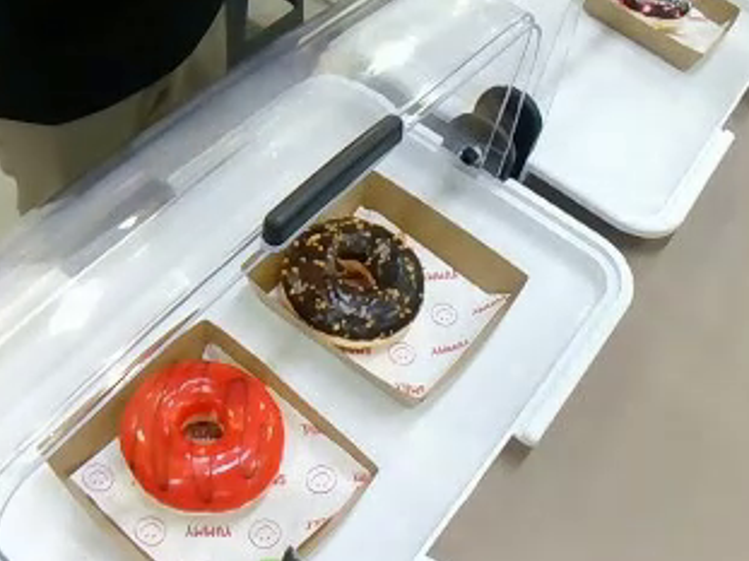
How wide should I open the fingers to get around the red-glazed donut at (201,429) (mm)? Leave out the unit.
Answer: 93
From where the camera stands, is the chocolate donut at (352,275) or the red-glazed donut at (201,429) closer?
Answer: red-glazed donut
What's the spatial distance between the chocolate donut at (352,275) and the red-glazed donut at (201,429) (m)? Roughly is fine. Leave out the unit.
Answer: 0.16
